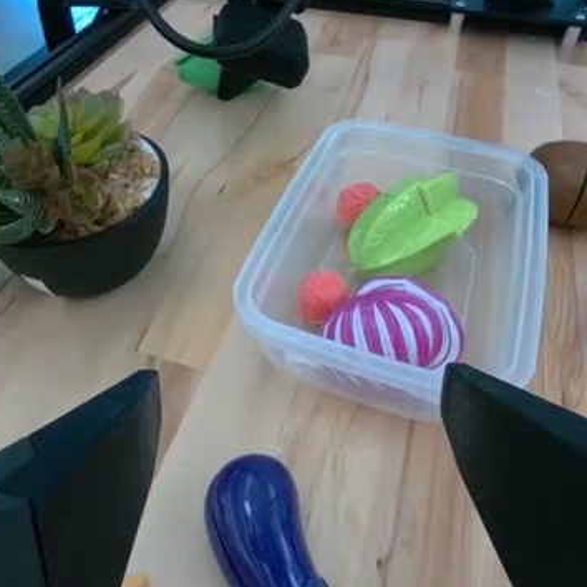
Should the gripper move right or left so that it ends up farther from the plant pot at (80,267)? Right.
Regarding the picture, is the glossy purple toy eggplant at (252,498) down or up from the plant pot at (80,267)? Down.
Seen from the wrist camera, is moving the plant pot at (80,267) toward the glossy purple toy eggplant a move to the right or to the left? Right.
